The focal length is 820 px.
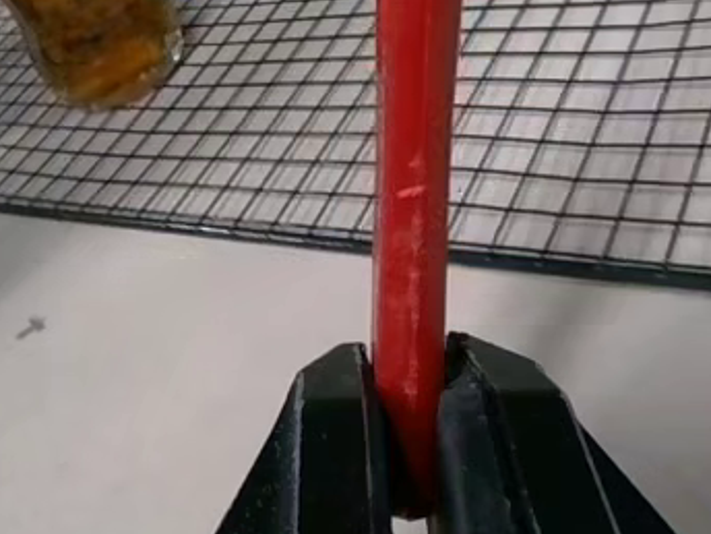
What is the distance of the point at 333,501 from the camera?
66mm

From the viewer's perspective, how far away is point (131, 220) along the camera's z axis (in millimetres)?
250

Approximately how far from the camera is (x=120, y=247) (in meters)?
0.24

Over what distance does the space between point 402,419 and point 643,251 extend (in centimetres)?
11.3

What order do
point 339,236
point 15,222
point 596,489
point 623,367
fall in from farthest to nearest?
point 15,222, point 339,236, point 623,367, point 596,489

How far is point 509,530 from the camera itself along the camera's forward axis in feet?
0.21

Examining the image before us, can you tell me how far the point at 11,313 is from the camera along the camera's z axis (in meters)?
0.24

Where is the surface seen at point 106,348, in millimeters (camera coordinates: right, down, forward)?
(-68, 22, 217)

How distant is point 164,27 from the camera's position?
295mm

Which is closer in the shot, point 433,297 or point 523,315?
point 433,297

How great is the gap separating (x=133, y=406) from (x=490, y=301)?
0.09 m

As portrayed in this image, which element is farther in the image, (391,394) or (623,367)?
(623,367)

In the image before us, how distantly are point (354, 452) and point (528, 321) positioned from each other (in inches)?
4.42

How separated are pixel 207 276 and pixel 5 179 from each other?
11.7cm

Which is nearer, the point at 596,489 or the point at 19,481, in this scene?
the point at 596,489

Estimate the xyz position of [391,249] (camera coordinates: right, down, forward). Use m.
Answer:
(0.004, -0.002, 0.082)

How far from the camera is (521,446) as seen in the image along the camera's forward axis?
0.233ft

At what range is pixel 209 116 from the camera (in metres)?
0.27

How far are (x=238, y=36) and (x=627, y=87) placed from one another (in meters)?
0.15

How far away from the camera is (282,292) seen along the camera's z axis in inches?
8.24

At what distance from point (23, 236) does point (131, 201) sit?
0.136 ft

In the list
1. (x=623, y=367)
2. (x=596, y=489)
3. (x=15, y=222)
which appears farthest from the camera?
(x=15, y=222)

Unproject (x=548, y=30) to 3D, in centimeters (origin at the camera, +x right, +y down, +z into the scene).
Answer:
(5.6, -6.9, 24.0)
